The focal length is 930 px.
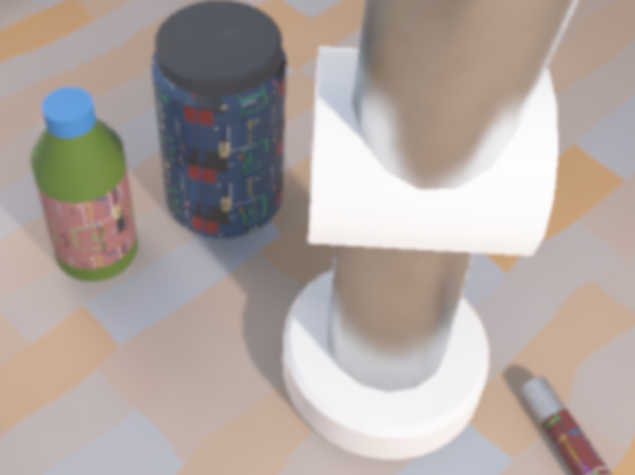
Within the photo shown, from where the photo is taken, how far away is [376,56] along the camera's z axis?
0.337 meters

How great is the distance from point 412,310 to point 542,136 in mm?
126

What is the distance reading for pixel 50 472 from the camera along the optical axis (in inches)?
21.39

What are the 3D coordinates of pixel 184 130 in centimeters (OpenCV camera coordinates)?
(-8.2, -6.6, 56.8)

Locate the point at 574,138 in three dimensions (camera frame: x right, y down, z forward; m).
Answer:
(0.197, -0.077, 0.730)

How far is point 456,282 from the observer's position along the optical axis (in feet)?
1.575

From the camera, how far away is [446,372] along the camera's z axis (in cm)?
55.8

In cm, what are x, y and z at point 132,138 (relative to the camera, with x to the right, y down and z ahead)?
(-14.3, -7.6, 70.8)

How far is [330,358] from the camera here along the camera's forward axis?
559 millimetres

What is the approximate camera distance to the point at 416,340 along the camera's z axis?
1.664 feet

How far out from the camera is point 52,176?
548 millimetres

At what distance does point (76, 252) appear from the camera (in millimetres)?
600

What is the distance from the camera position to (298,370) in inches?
21.79

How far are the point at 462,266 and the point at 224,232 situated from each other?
217mm
